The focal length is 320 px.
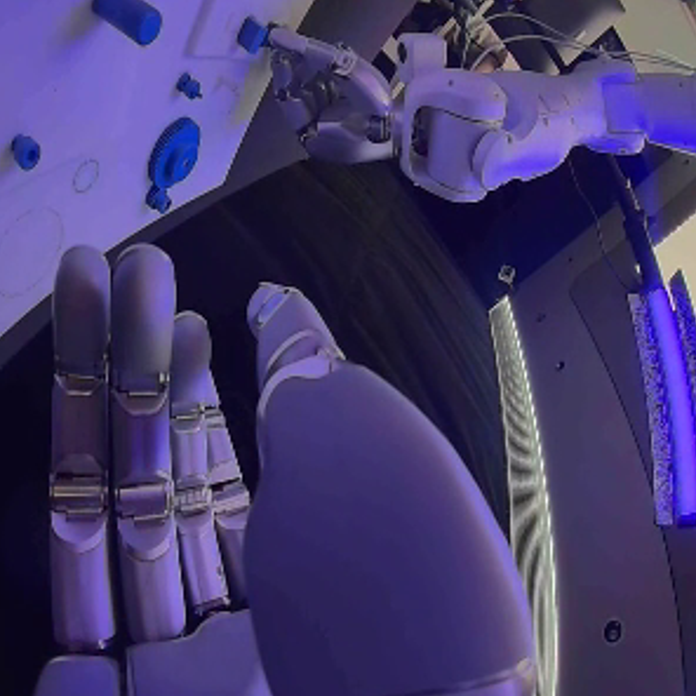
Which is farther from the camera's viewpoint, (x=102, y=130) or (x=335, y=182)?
(x=335, y=182)

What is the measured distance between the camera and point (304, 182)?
1.398 meters

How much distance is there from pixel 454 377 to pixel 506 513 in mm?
663

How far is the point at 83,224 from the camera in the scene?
19.8cm

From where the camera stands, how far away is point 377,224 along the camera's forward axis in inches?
72.71

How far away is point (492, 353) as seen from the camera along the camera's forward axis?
8.594 feet

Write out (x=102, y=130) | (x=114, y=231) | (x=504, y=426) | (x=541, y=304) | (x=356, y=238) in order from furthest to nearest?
(x=541, y=304) > (x=504, y=426) > (x=356, y=238) > (x=114, y=231) > (x=102, y=130)

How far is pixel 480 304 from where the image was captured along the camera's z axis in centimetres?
310.0

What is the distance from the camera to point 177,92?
21.6 cm

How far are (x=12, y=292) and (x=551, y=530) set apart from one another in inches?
73.71

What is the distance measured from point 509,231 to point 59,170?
3.325m

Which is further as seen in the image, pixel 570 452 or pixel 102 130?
pixel 570 452

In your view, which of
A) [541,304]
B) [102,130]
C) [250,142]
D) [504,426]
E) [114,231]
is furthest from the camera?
[541,304]

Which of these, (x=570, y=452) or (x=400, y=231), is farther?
(x=400, y=231)

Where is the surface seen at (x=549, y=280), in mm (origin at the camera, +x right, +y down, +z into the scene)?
(1834, -542, 2662)

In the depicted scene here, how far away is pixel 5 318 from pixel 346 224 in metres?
1.456

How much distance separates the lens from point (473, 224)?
114.30 inches

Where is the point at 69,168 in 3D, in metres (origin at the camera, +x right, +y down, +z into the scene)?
(-0.179, -0.110, 0.153)

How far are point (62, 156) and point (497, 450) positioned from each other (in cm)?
206.3

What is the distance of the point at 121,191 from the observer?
0.224 metres

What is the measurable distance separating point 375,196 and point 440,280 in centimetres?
67.3

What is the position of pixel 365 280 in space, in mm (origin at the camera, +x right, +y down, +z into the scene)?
(78, -231, 1384)

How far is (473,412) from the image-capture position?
67.68 inches
